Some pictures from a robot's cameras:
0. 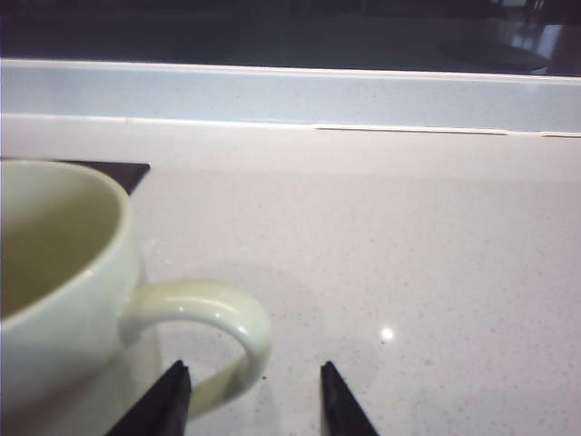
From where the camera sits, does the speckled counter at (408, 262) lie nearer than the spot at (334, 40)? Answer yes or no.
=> yes
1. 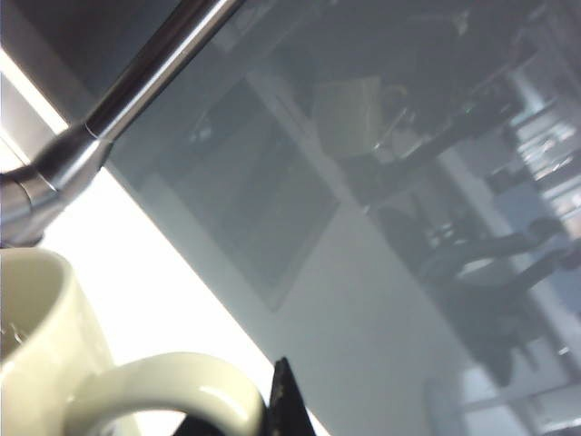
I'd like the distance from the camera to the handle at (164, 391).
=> 0.078 m
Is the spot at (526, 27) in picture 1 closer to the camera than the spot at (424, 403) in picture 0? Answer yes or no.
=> no
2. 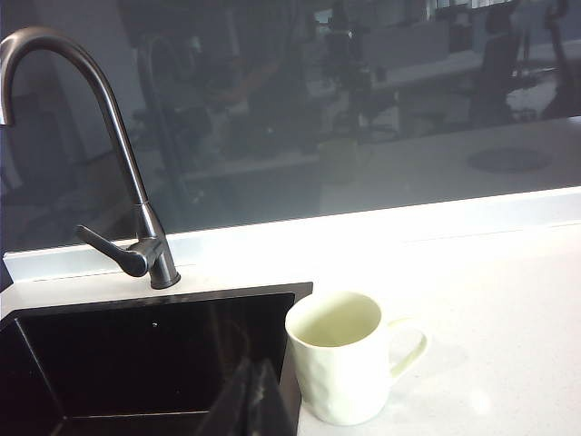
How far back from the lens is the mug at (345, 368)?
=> 0.341 m
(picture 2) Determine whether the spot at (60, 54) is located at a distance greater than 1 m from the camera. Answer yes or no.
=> no
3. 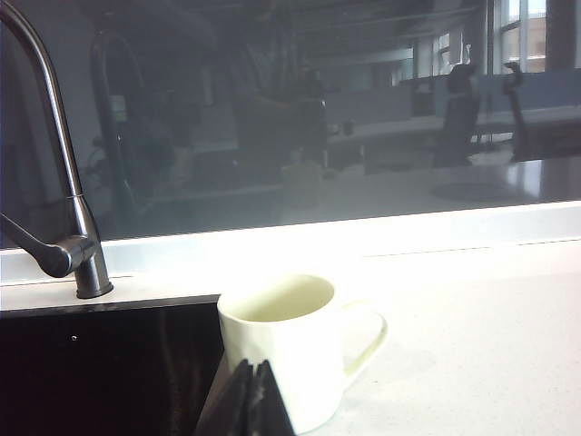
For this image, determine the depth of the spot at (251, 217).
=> 0.644 m
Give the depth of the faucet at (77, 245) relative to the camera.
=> 0.544 m
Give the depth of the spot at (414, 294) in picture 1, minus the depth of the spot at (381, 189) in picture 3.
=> -0.275 m
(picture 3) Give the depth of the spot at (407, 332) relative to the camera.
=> 0.409 m
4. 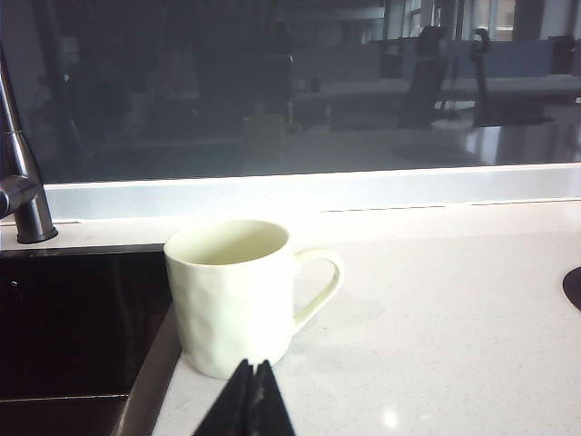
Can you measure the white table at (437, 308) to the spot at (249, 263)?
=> 0.196 m
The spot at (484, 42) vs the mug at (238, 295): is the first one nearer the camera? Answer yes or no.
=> no
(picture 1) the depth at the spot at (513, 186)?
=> 0.300 m
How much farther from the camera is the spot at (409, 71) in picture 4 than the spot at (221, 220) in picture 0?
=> 0.313 m
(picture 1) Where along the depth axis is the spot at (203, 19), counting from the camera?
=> 0.231 m
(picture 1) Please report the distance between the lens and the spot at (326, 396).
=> 0.425 m
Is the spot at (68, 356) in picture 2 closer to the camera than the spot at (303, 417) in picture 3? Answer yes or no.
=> no
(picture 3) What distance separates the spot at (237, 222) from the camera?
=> 0.647 m
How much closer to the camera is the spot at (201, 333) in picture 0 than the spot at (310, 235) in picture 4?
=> 0.341 m
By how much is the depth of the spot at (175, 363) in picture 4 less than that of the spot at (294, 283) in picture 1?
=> 0.075 m
